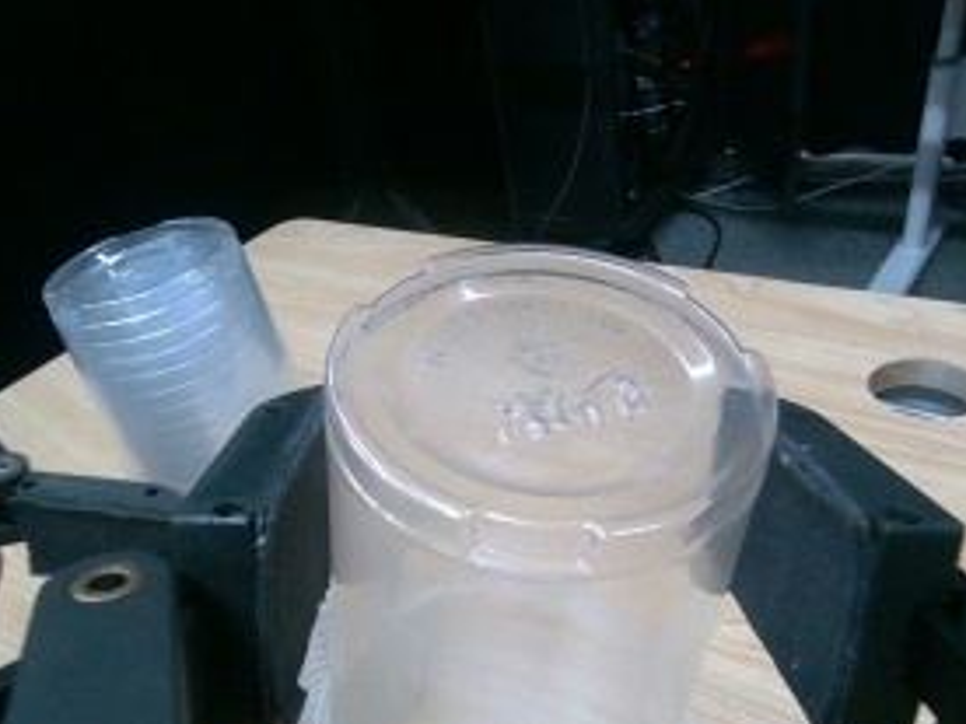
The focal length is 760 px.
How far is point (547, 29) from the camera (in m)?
1.434
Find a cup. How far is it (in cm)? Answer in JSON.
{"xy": [551, 400], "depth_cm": 8.3}
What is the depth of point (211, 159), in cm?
136.2
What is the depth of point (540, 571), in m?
0.073
